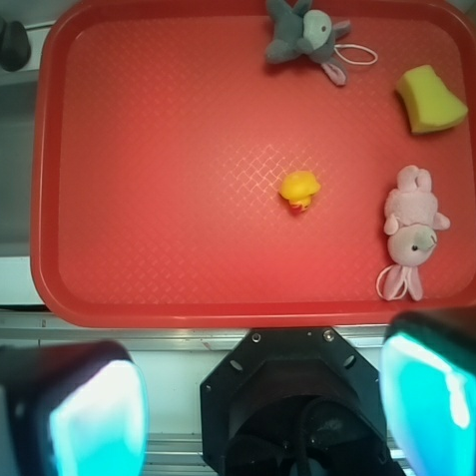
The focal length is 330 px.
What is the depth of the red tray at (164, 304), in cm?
30.0
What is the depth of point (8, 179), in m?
0.29
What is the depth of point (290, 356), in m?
0.27
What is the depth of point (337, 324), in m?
0.28
